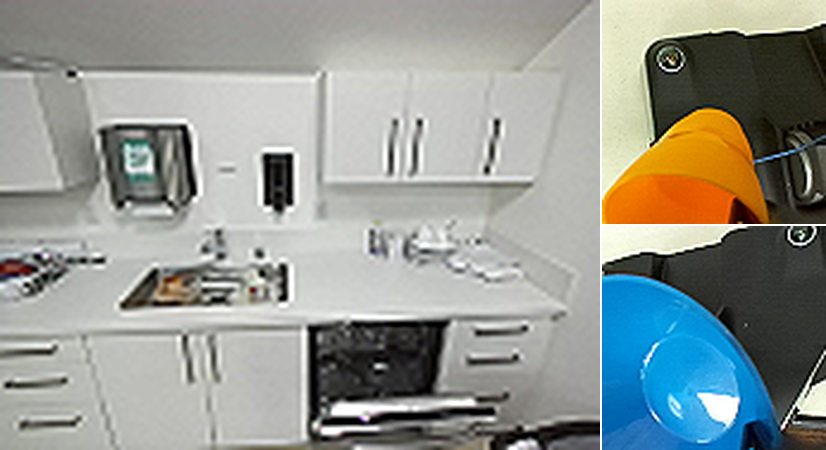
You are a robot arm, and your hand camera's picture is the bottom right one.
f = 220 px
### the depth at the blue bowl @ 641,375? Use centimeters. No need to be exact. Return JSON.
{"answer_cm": 20}

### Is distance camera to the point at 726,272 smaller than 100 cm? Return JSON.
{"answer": true}

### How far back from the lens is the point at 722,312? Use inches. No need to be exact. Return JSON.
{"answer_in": 17}

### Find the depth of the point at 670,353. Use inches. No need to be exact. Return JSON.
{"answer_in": 8}

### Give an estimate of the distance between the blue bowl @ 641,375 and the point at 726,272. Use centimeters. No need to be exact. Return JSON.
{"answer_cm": 33}

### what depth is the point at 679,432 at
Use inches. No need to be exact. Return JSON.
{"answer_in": 8}

